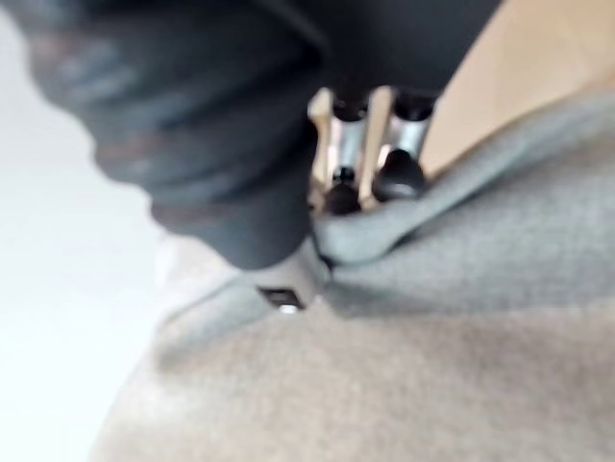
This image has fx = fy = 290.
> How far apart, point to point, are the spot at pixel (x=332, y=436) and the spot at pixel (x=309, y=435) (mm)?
about 7 mm
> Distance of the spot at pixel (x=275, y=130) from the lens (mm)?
about 54 mm
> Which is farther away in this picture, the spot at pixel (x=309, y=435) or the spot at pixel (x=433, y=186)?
the spot at pixel (x=433, y=186)
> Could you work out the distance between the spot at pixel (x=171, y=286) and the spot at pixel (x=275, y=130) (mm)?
about 106 mm
